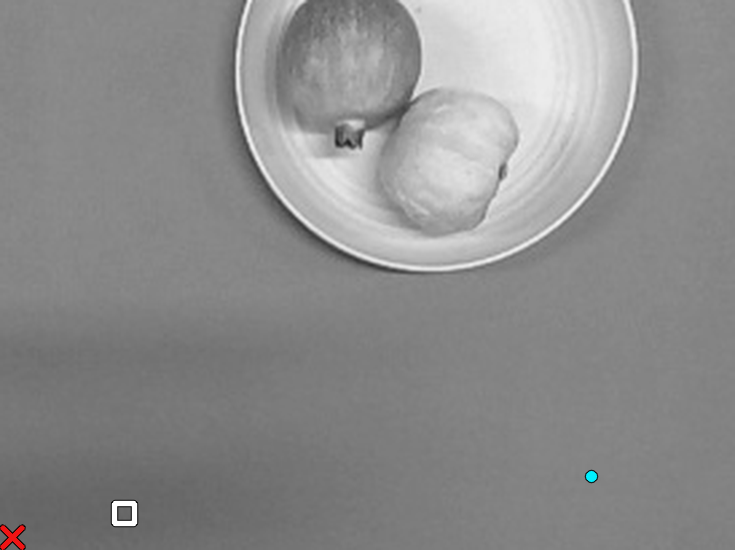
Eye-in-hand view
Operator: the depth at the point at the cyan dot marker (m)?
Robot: 0.645 m
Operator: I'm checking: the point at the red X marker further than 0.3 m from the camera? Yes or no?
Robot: yes
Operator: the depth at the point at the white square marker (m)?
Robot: 0.629 m
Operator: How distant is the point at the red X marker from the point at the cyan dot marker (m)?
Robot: 0.363 m
